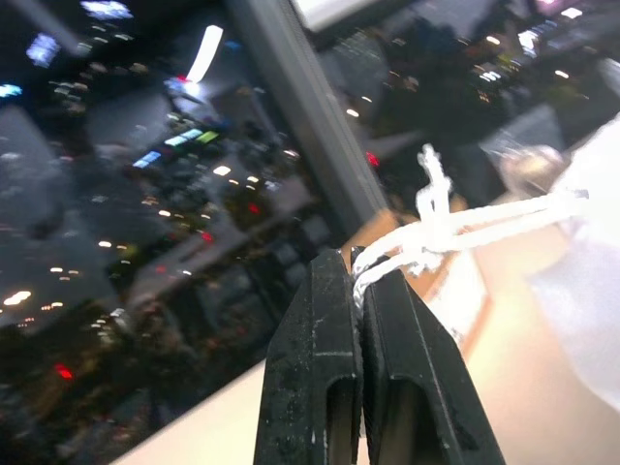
> which is nearer, pixel x=354, y=347 or pixel x=331, y=117
Tell me briefly.
Pixel x=354, y=347, I think.
> How much distance lies between pixel x=431, y=21 and pixel x=331, y=117, point to point in centimeters? Tell me briefly.
Around 33.7 centimeters, point to point.
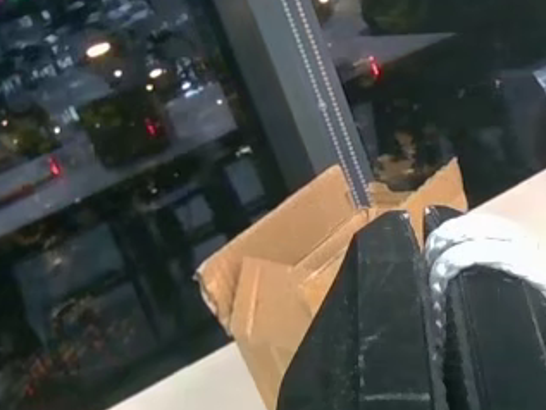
> which is nearer, pixel x=390, y=223 or pixel x=297, y=21
Tell me briefly.
Pixel x=390, y=223, I think.
> How much distance lies between pixel x=390, y=223 and pixel x=259, y=314, point to point in centimeters? Tell me briefly.
Around 29.1 centimeters, point to point.
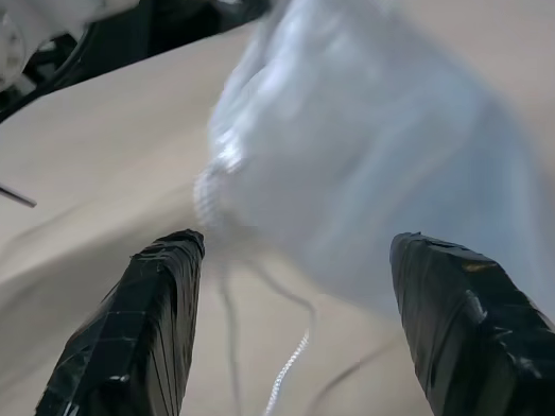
> which is nearer, pixel x=141, y=213 or pixel x=165, y=383
Tell me briefly.
Pixel x=165, y=383, I think.
> How much distance lies between pixel x=165, y=383 and pixel x=430, y=257, point to point in centimeters? Tell me briefly.
Around 5.4 centimeters, point to point.
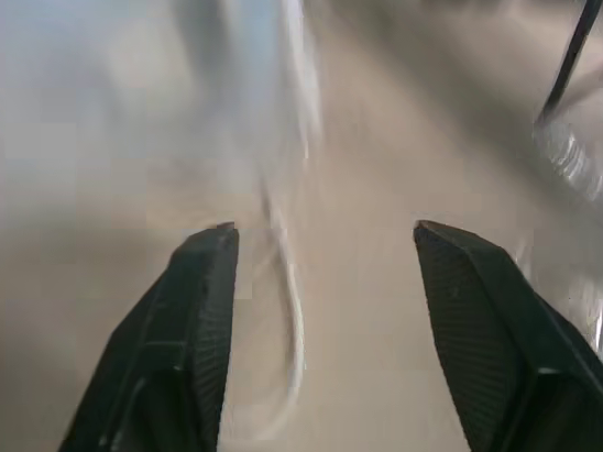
> which is nearer, pixel x=570, y=247 or pixel x=473, y=284
Tell me briefly.
Pixel x=473, y=284, I think.
> How much distance lies between pixel x=484, y=277 and pixel x=406, y=130, point to point in centimeters? Tell me briefly.
Around 15.1 centimeters, point to point.
